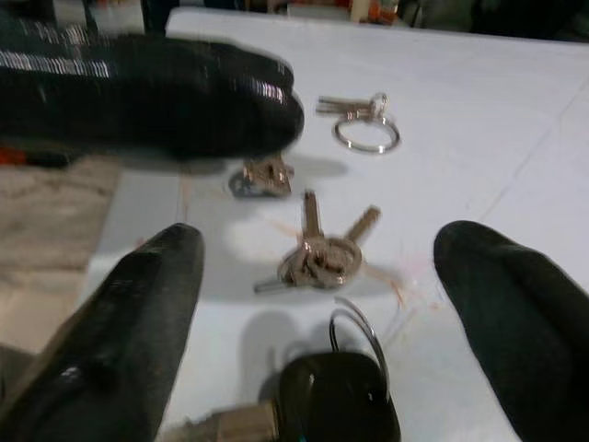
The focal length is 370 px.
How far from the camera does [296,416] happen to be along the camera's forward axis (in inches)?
4.16

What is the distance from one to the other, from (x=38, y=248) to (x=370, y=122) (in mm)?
999

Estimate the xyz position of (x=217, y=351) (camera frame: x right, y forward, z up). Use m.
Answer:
(-0.027, 0.127, -0.045)

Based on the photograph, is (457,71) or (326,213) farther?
(457,71)

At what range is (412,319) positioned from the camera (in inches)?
5.47

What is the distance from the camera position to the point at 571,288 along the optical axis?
0.217 ft

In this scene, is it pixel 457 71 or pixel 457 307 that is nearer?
pixel 457 307

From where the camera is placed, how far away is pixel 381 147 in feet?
0.707

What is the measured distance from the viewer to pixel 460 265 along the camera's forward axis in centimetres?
9.1

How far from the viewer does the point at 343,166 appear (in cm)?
20.2

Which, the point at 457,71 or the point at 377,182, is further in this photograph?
the point at 457,71

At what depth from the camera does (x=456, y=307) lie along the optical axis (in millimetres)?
96

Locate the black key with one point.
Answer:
(335, 417)

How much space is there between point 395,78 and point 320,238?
0.179 meters

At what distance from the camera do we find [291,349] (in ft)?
0.422

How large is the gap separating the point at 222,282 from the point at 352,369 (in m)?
0.060

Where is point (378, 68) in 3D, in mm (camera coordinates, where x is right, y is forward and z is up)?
(66, 294, 118)

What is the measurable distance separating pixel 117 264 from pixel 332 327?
0.274 feet
